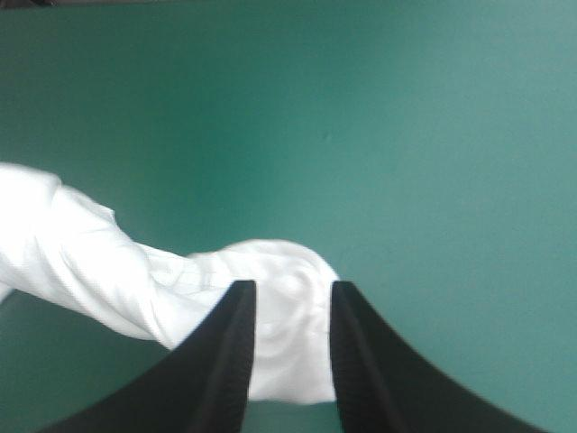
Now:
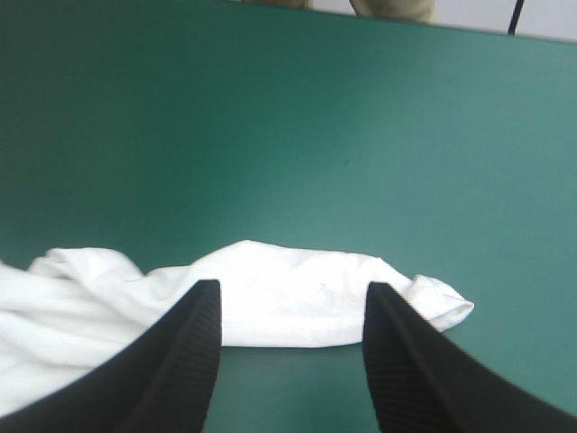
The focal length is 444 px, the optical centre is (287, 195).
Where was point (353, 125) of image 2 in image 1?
[328, 96]
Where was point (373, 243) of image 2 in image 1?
[364, 218]
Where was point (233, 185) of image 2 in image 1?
[207, 179]
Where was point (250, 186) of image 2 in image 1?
[224, 177]
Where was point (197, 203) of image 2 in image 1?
[171, 204]
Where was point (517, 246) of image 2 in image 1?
[526, 198]
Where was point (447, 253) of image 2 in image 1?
[447, 217]
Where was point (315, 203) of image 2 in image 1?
[295, 185]
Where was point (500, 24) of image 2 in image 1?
out of view
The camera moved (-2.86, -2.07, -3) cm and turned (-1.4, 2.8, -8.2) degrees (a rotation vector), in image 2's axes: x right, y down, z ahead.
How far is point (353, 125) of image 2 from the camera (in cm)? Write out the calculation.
In image 1: (328, 96)
Lens distortion: small
Corrected for the turn = (328, 96) rotated by (1.4, -2.8, 8.2) degrees = (321, 90)
Disparity in y = 90 - 125 = -35 px
Pixels from centre = 90 - 195 = -105 px
Depth = (focal length × move down - pixels from centre × move ahead) / disparity = (444 × (-2.07) - (-105) × (-3)) / (-35) = (-919.08 - 315) / (-35) = -1234.08 / (-35) = 35.3 cm
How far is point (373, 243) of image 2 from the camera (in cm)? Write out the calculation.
In image 1: (364, 218)
Lens distortion: small
Corrected for the turn = (364, 218) rotated by (1.4, -2.8, 8.2) degrees = (339, 216)
Disparity in x = 339 - 373 = -34 px
Pixels from centre = 339 - 287 = 52 px
Depth = (focal length × move right - pixels from centre × move ahead) / disparity = (444 × (-2.86) - 52 × (-3)) / (-34) = (-1269.84 - (-156)) / (-34) = -1113.84 / (-34) = 32.8 cm
